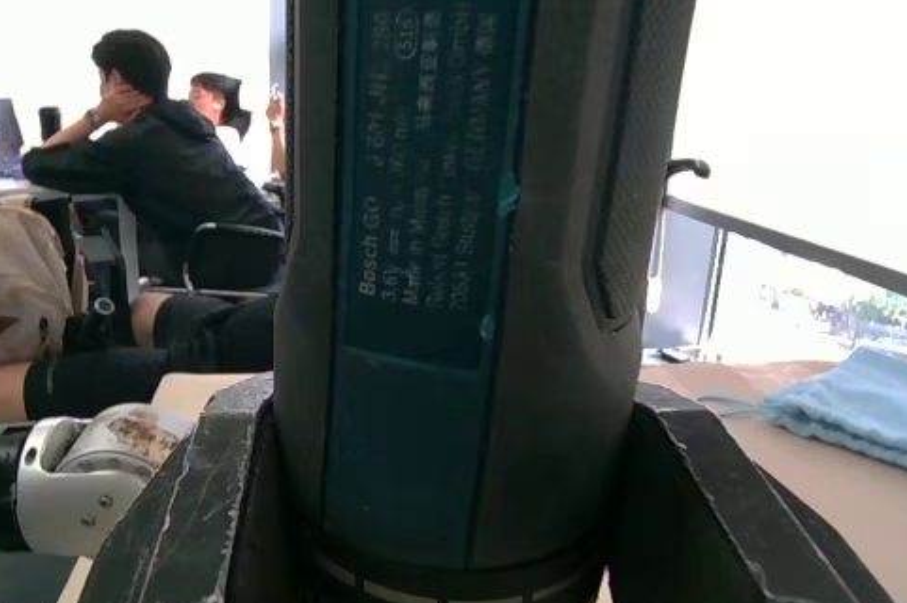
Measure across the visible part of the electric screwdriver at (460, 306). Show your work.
Actual size: about 3.3 cm
Edge pixels: (280, 301), (640, 312)
Apparent size = sqrt((640 - 280)^2 + (312 - 301)^2) = 360 px
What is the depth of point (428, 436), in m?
0.068
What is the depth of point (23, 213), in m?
1.256
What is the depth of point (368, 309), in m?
0.066
